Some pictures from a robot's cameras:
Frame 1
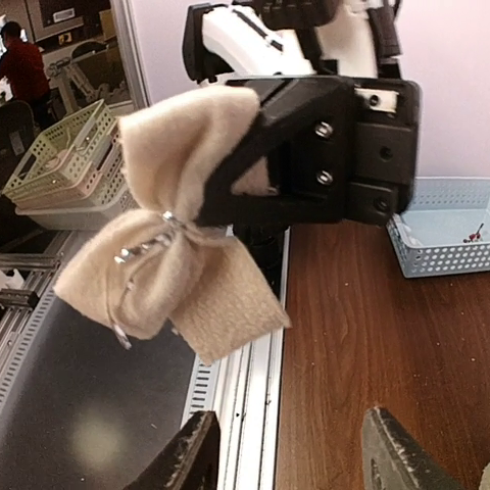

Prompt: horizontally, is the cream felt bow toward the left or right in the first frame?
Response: Left.

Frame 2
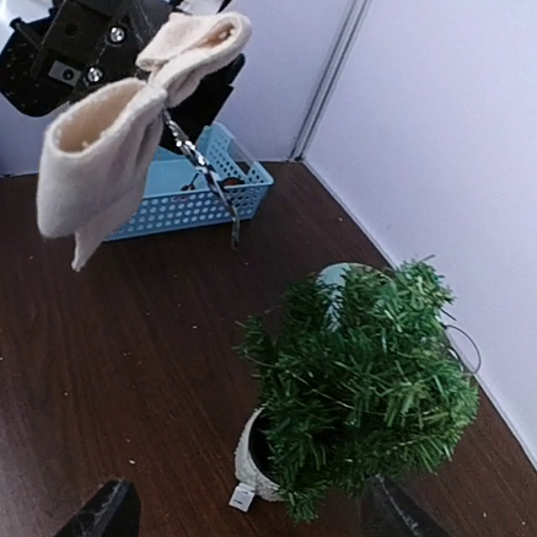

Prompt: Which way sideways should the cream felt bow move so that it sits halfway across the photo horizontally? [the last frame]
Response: Right.

